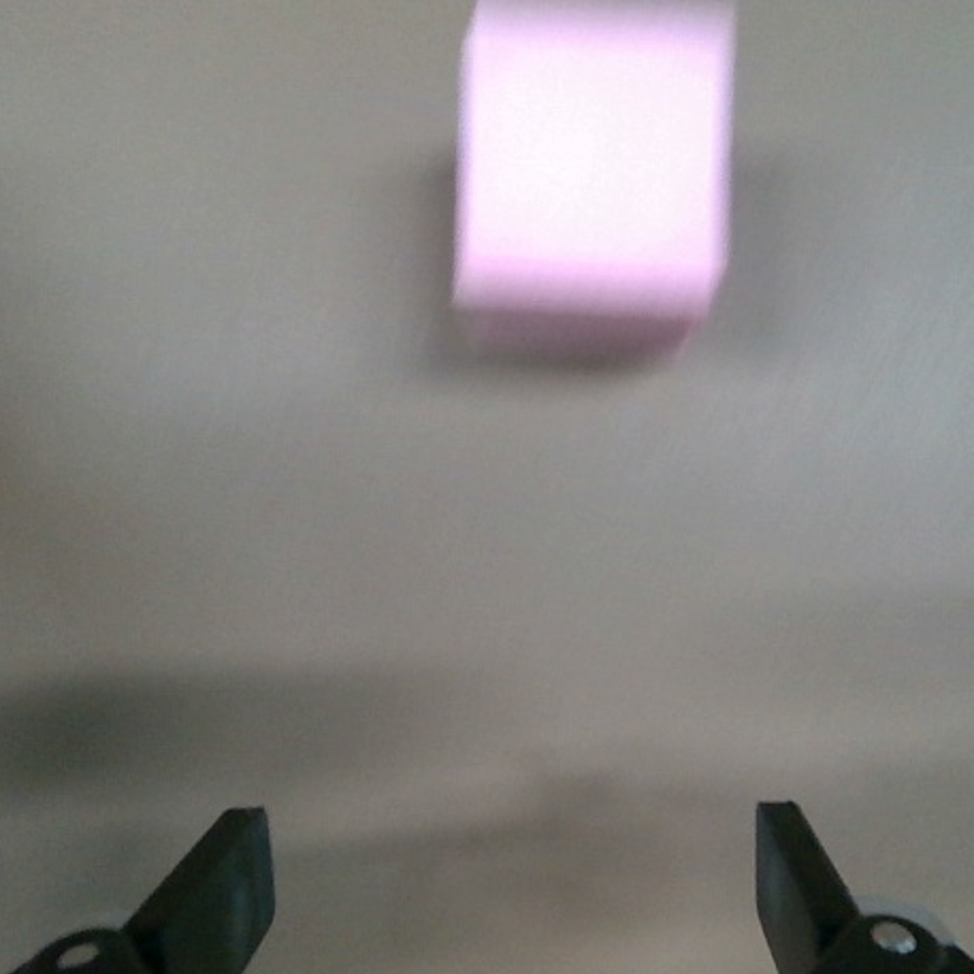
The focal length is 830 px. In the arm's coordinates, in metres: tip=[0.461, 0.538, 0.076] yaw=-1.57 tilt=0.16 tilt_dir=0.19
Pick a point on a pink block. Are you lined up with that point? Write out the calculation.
Pink block: pixel (597, 107)
Spot straight below the gripper: (541, 728)
Offset right in the image ≈ 0.018 m
Offset up in the image ≈ 0.152 m
Image right, in the arm's axes = (cos(yaw), sin(yaw)) = (cos(-1.57), sin(-1.57)) = (0.001, -1.000)
Image up, in the arm's axes = (-sin(yaw), cos(yaw)) = (1.000, 0.001)
Move = offset right × image right + offset up × image up = 0.018 × (0.001, -1.000) + 0.152 × (1.000, 0.001) = (0.152, -0.018) m
New position = tip + move = (0.461, 0.538) + (0.152, -0.018) = (0.613, 0.520) m
Distance to move = √(0.152² + (-0.018)²) = 0.153 m
Lined up (within 0.02 m)? 0.153 ≥ 0.02, so no
